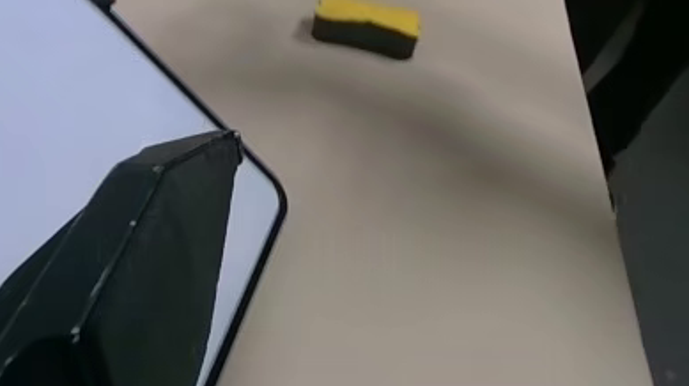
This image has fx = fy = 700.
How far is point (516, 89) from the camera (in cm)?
45.5
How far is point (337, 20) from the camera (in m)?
0.45
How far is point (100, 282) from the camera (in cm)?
6.2
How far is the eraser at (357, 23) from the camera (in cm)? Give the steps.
Actual span ≈ 6.9 cm
Opposite edges: (314, 13), (418, 38)
Apparent span = √((418 - 314)² + (38 - 13)²) = 107 px
Depth = focal length × actual span / apparent span = 700 × 6.9 / 107 = 45.1 cm
